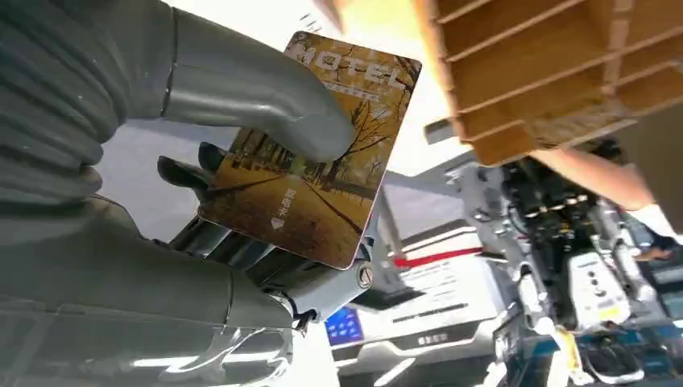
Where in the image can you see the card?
(322, 207)

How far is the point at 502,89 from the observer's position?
23.6 cm
